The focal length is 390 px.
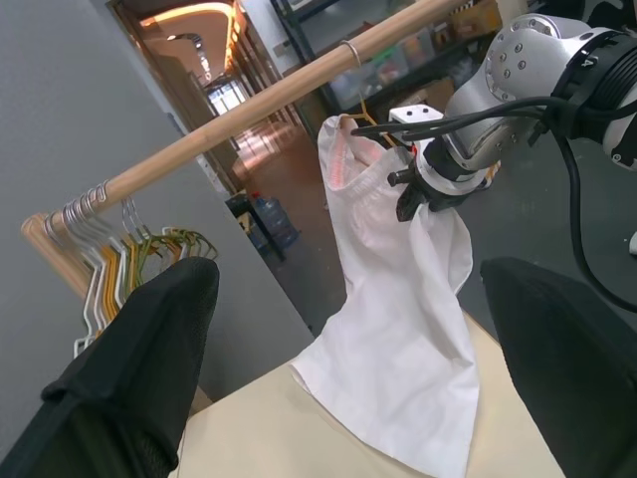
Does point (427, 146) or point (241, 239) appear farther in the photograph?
point (241, 239)

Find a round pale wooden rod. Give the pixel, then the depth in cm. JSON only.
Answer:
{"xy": [250, 119], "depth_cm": 38.7}

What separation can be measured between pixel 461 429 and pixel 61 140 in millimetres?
702

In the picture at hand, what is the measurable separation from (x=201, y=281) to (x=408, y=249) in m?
0.376

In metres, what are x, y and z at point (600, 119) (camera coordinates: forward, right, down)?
(0.249, 0.181, -0.078)

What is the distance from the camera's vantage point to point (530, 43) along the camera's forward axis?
0.269m

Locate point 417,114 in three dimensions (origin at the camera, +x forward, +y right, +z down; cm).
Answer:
(35.4, 9.0, -11.5)

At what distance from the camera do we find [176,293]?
0.254ft

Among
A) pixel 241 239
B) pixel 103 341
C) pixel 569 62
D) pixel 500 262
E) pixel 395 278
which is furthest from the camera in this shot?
pixel 241 239

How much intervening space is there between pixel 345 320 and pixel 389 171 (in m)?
0.207

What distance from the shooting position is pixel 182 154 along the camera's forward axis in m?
0.404

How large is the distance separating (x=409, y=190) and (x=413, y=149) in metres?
0.041

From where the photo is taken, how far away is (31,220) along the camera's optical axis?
0.450 metres

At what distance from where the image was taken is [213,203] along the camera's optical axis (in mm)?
902

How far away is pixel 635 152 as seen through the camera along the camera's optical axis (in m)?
0.242

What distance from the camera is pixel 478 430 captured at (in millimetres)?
327

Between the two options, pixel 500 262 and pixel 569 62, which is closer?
pixel 500 262

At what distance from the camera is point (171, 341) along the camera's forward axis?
72 mm
